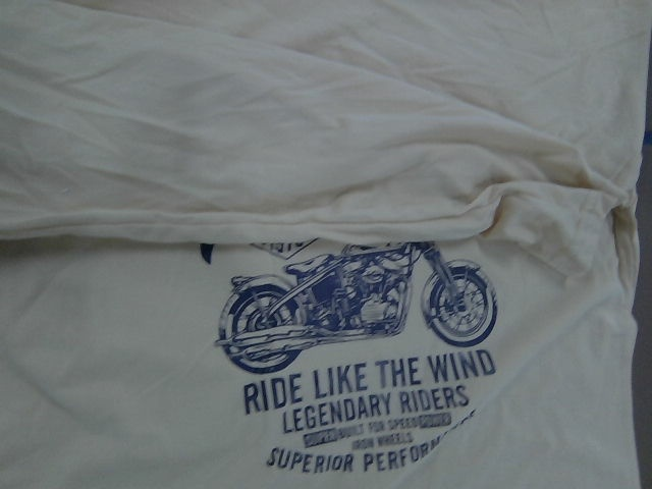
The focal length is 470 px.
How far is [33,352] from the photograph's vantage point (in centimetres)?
23.3

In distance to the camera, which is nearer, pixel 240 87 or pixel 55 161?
pixel 55 161

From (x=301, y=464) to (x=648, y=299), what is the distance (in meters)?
0.27

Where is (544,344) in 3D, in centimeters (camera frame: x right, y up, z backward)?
(14.2, -6.4, -30.8)

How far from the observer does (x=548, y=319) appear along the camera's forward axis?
309 millimetres

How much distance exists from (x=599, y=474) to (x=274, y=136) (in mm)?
309

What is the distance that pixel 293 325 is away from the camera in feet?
0.87

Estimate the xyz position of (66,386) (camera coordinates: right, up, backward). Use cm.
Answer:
(-13.1, -7.1, -23.9)

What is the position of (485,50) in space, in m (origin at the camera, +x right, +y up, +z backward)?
(0.104, 0.129, -0.310)

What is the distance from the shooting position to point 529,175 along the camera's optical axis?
302 mm

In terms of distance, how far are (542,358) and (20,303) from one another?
30.4 cm

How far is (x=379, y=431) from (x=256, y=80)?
21.4 cm

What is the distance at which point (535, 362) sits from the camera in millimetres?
306

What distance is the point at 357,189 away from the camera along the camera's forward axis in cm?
27.4

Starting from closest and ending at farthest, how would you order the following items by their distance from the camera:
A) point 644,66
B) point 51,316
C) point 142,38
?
point 51,316 → point 142,38 → point 644,66

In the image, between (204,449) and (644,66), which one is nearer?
(204,449)

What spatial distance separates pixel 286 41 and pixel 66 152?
13.6 centimetres

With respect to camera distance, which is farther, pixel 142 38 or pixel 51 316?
pixel 142 38

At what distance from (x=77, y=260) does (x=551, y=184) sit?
0.28 metres

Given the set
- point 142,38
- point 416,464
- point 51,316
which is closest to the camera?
point 51,316

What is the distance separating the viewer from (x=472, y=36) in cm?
30.7

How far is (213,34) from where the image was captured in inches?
10.44

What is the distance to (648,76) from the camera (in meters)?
0.34
